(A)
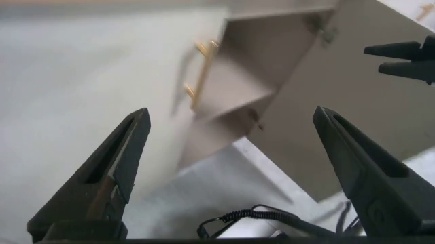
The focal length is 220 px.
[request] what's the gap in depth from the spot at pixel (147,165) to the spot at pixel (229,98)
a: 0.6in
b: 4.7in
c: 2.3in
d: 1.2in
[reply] b
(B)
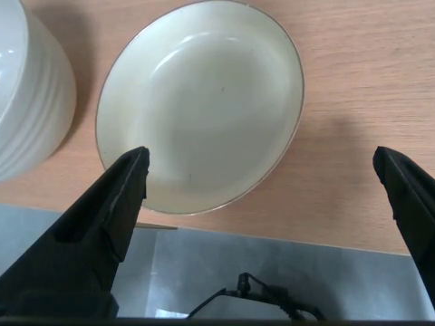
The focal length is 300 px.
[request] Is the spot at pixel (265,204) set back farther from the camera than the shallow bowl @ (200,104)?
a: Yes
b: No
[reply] b
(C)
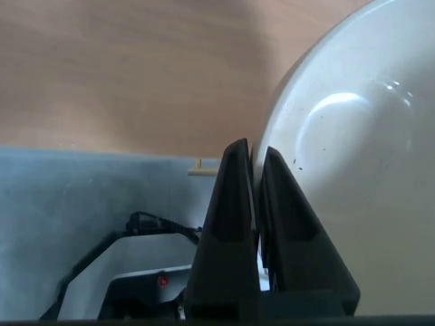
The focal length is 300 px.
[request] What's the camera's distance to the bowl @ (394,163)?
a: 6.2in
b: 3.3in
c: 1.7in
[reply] a
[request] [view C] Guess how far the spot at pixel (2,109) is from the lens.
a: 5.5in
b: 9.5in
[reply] a
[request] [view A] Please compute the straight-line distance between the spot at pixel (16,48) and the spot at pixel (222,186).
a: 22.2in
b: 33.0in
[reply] b
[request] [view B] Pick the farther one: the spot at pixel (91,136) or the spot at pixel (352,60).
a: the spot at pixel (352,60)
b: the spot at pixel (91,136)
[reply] b
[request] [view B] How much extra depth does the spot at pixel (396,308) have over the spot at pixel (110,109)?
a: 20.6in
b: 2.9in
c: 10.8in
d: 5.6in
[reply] a
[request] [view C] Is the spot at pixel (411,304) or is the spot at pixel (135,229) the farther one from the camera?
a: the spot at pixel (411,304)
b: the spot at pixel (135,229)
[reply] b
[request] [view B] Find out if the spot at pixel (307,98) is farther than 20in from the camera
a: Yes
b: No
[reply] b
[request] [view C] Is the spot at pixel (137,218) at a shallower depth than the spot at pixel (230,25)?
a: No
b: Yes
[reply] a
